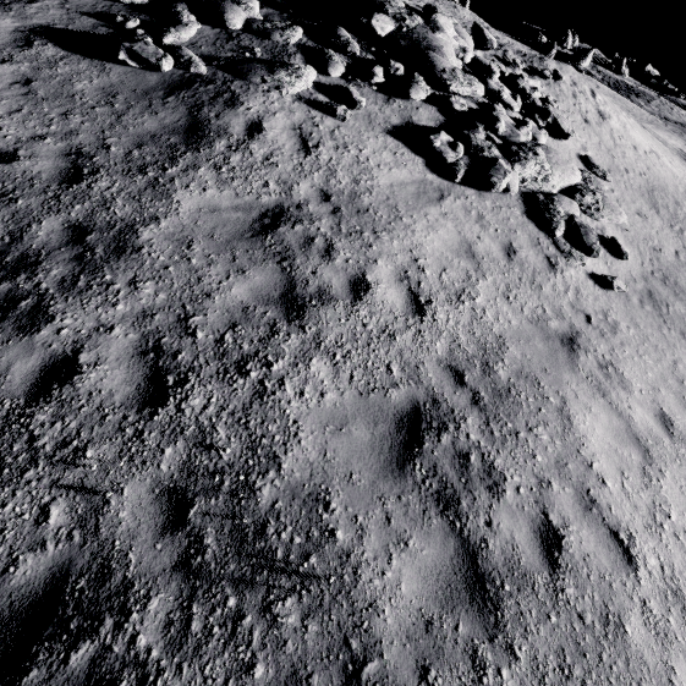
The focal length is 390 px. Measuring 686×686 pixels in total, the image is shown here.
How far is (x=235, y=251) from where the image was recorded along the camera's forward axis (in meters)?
5.96

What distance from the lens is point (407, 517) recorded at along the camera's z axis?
4.25 metres

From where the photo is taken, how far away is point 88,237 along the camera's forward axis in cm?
538

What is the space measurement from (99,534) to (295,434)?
2.07m

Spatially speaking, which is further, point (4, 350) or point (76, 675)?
point (4, 350)

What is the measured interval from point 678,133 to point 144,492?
164 ft

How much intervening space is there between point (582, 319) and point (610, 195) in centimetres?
652

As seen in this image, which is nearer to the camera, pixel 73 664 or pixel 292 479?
pixel 73 664

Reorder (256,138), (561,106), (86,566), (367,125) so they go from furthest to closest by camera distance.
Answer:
(561,106)
(367,125)
(256,138)
(86,566)

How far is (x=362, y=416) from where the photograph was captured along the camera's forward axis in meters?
4.94

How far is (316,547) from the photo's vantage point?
379cm

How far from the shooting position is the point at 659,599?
4.60 metres

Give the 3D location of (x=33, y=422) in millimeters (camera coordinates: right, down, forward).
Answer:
(-3111, 797, 3784)

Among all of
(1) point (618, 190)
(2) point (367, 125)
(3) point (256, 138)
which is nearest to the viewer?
(3) point (256, 138)

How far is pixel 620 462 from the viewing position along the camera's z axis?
5.86 metres

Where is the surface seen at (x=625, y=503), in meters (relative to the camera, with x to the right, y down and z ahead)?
(3.75, 2.14, 5.37)

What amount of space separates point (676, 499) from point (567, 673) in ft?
11.6

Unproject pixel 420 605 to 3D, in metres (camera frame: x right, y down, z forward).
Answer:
(0.72, 2.49, 3.73)

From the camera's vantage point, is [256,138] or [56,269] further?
[256,138]

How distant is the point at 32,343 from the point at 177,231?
2533 millimetres

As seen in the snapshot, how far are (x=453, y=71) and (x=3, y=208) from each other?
36.7ft

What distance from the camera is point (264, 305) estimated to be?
18.0 feet

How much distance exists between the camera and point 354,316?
19.3 ft
